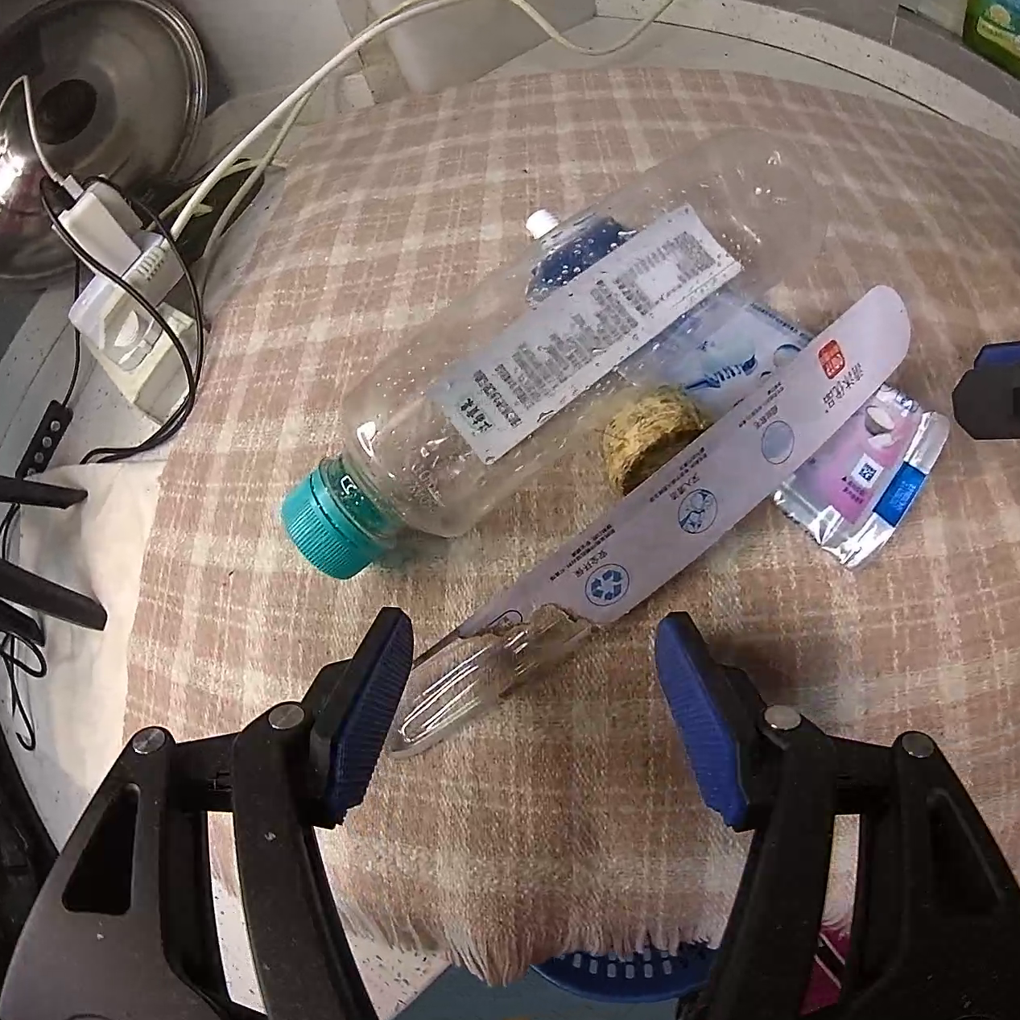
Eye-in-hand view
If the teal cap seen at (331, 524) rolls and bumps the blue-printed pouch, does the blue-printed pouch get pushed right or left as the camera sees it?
Right.

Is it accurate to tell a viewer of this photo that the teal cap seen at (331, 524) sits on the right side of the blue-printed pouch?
No.

